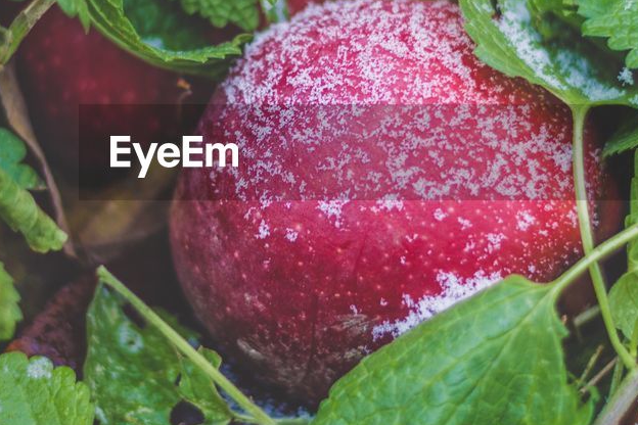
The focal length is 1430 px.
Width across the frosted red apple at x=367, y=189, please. Approx. 2.7 inches
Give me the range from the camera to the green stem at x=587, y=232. Approx. 9.2 inches
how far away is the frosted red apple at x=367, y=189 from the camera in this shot Approx. 9.3 inches
